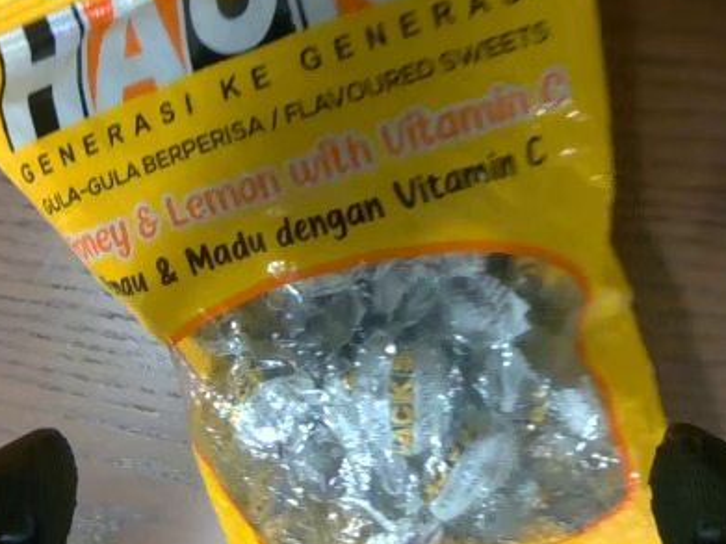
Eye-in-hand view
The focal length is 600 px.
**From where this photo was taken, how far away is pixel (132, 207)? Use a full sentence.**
From where the picture was taken, pixel (132, 207) is about 10 cm away.

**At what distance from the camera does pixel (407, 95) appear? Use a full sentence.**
Pixel (407, 95) is at a depth of 9 cm.

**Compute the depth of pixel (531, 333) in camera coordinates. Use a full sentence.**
The distance from the camera to pixel (531, 333) is 10 cm.

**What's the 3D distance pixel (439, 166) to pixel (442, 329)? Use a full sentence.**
Taking depth into account, pixel (439, 166) and pixel (442, 329) are 3 cm apart.

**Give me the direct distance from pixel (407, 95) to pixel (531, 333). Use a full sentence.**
The vector from pixel (407, 95) to pixel (531, 333) has a length of 4 cm.

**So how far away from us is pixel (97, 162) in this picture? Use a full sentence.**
Pixel (97, 162) sits 10 cm from the camera.

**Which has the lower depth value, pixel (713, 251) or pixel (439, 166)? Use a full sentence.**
From the camera's viewpoint, the closer of pixel (713, 251) and pixel (439, 166) is pixel (439, 166).

